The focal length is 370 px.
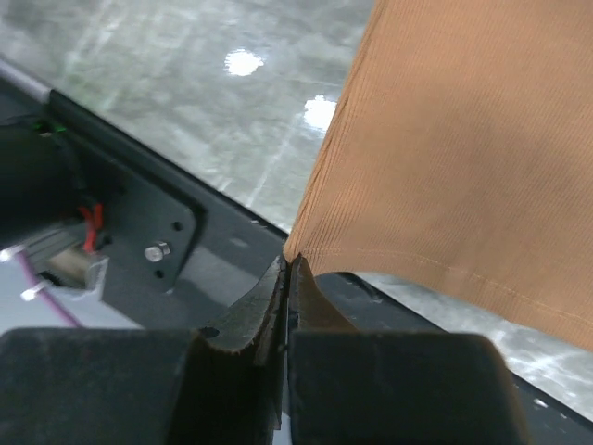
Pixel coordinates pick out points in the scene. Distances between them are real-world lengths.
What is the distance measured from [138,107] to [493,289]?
8.24 inches

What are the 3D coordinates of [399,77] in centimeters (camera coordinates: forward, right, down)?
(15.3, 4.1, -6.1)

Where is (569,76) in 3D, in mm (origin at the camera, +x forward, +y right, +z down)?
(134, 99, -54)

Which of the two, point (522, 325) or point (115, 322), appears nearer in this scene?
point (522, 325)

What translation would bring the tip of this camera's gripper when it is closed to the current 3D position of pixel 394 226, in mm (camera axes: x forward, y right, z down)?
(25, 49, -16)

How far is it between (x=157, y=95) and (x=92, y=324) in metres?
0.189

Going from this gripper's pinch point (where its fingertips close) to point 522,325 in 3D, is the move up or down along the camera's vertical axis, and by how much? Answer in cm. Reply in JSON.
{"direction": "down", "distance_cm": 3.4}

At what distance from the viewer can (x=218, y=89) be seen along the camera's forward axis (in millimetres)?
183

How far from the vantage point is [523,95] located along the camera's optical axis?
0.461 ft

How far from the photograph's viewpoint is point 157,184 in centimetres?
20.9

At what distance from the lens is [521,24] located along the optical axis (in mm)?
133

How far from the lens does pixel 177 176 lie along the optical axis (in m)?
0.209

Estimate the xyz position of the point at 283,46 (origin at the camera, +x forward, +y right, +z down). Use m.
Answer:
(0.166, -0.009, -0.080)

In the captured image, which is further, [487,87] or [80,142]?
[80,142]

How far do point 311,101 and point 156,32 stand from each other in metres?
0.088

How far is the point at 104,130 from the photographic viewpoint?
0.694ft

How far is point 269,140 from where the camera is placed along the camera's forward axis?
18.6 cm

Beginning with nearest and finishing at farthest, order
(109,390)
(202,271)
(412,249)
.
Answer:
(109,390) < (412,249) < (202,271)

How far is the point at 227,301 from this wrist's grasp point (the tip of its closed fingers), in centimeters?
9.8

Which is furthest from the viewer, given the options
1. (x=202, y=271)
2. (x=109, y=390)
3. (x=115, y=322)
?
(x=115, y=322)

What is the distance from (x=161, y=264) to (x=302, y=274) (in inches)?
5.52

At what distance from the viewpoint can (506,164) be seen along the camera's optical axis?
0.152 meters

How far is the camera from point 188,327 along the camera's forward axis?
0.247m

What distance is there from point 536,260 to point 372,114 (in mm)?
99

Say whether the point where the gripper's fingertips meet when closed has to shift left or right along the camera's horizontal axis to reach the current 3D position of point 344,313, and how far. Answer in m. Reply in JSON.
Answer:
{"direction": "right", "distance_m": 0.029}

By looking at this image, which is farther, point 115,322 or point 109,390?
point 115,322
